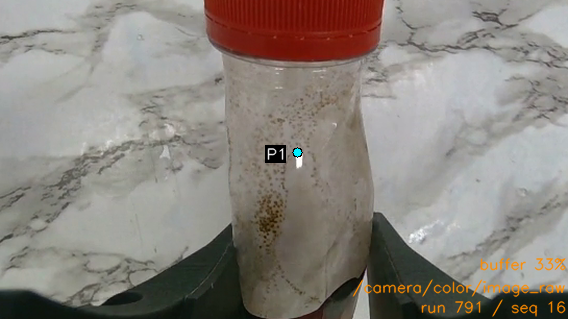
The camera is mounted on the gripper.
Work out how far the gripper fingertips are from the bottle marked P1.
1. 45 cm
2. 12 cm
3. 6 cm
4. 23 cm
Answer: 3
